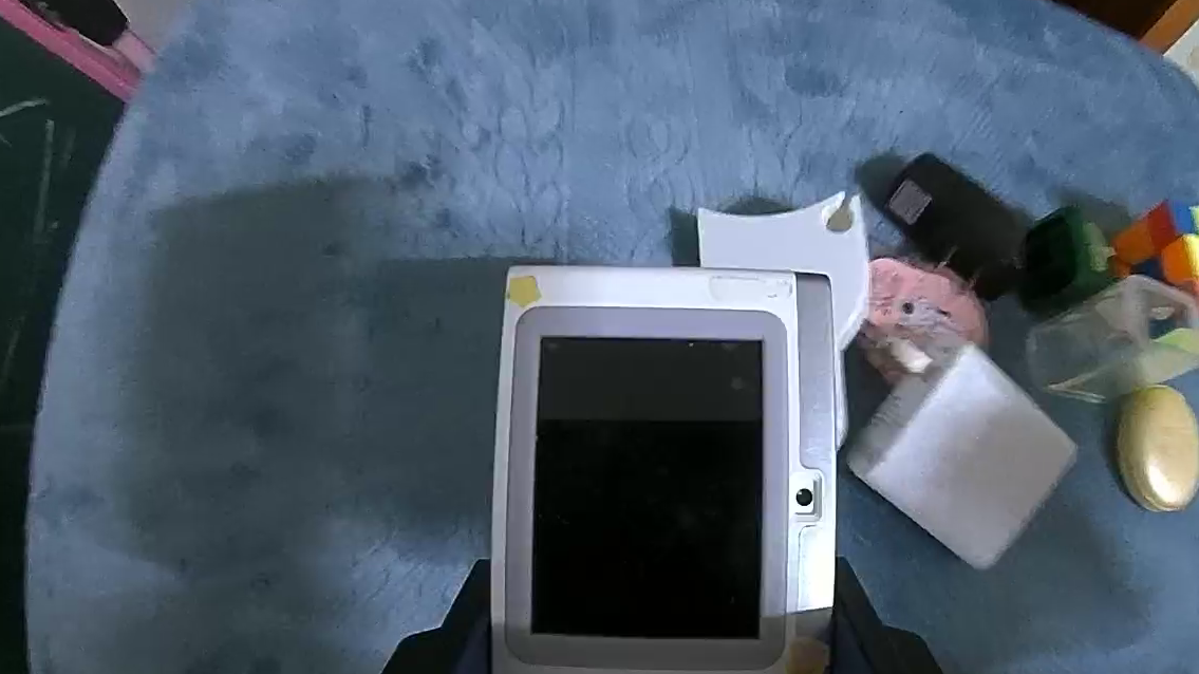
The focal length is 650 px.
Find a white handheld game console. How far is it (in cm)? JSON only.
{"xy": [662, 532], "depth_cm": 10.0}
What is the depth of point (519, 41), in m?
0.24
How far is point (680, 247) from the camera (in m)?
0.23
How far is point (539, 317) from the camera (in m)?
0.10
